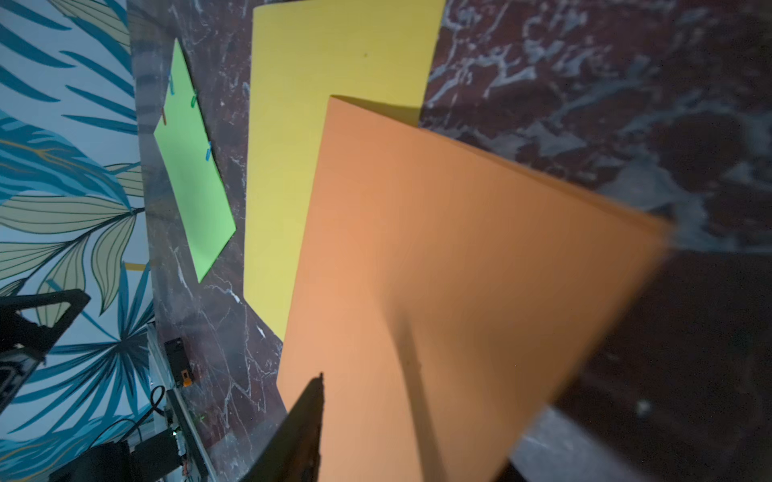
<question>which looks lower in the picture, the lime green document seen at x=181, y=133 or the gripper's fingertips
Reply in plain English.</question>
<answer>In the picture, the gripper's fingertips appear lower than the lime green document seen at x=181, y=133.</answer>
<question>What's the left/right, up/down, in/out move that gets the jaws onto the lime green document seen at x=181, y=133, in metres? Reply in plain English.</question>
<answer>About 0.233 m to the left, 0.049 m up and 0.267 m forward.</answer>
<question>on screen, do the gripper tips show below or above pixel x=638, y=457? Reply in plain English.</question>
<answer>The gripper tips appear above pixel x=638, y=457 in the camera image.</answer>
